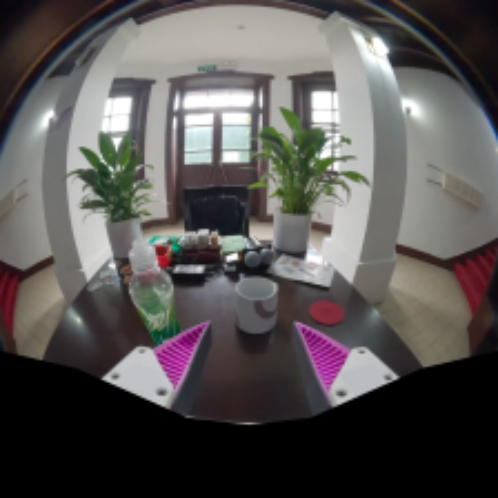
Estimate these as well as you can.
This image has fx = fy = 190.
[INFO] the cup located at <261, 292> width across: 79 mm.
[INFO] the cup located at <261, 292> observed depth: 429 mm.
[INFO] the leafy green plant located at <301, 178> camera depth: 675 mm.
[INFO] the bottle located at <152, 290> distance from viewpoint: 235 mm.
